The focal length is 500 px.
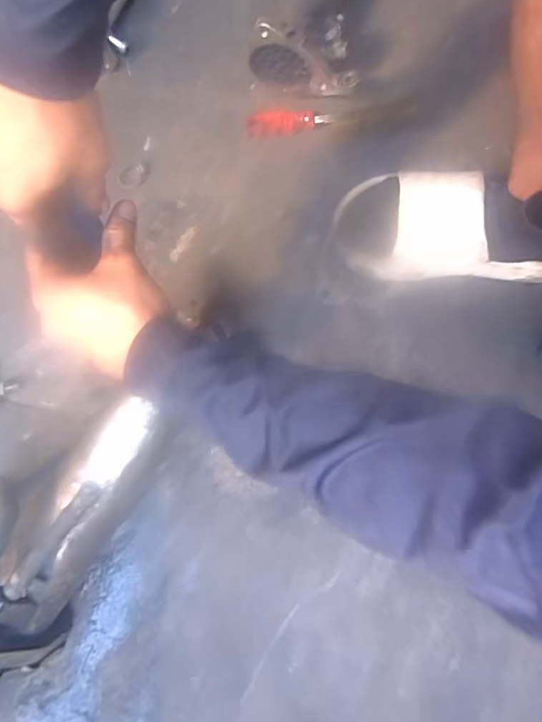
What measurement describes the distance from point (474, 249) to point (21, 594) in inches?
20.81

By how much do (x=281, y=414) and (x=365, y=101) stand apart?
501 mm

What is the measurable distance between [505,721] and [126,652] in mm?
348

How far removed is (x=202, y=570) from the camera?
1.836ft

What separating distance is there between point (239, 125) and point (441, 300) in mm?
326

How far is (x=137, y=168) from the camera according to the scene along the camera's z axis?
590 mm

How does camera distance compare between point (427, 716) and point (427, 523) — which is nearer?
point (427, 523)

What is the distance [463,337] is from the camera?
1.986ft

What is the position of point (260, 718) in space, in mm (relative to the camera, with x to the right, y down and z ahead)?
(-17, 318, 549)

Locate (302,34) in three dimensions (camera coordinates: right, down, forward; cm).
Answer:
(3.5, -35.1, 48.3)

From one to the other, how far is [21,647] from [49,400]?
0.734 feet

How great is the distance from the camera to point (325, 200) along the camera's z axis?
1.981ft

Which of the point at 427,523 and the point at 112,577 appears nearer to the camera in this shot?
the point at 427,523

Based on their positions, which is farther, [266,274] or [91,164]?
[266,274]

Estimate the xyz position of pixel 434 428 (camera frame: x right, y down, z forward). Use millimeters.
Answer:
(75, 27, 262)

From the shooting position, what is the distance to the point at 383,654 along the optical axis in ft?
1.833

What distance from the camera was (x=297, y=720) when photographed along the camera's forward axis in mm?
551

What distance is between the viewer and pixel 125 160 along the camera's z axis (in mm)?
588

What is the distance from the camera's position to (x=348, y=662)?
55.7cm

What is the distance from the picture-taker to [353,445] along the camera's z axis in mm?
262

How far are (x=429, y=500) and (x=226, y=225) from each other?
429mm
